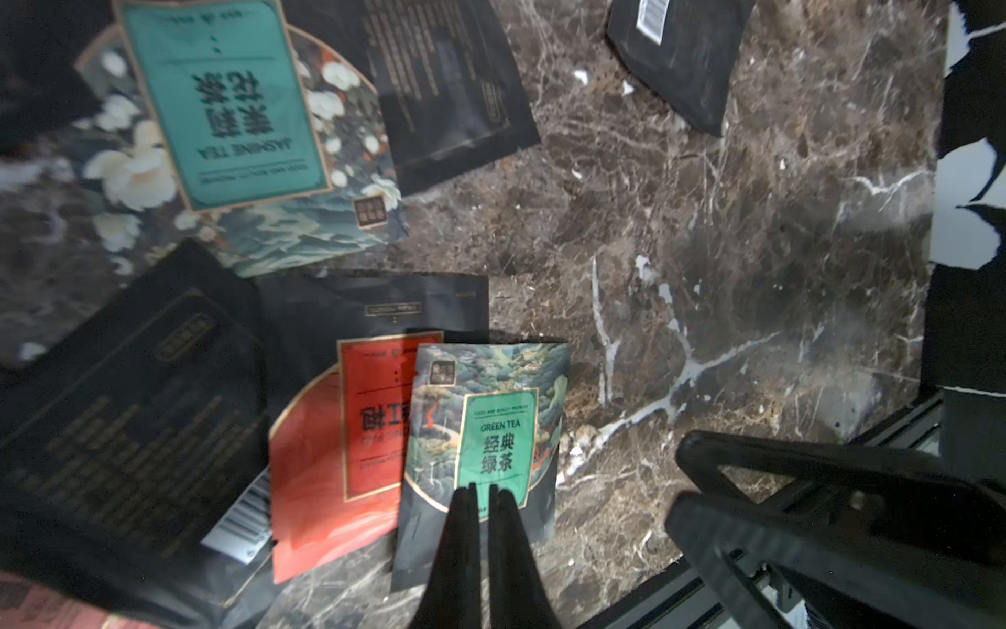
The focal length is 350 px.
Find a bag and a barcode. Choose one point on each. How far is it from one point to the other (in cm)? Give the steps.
Bag: at (487, 391), depth ≈ 14.0 cm
Barcode: at (239, 535), depth ≈ 10.6 cm
Offset across the image ≈ 8.1 cm
Depth offset = 14.0 − 10.6 = 3.4 cm
Straight-line distance = √(offset across the image² + depth offset²) = √(8.1² + 3.4²) = 8.8 cm
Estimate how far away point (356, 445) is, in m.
0.120
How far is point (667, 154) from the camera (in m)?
0.187
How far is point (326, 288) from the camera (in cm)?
11.6
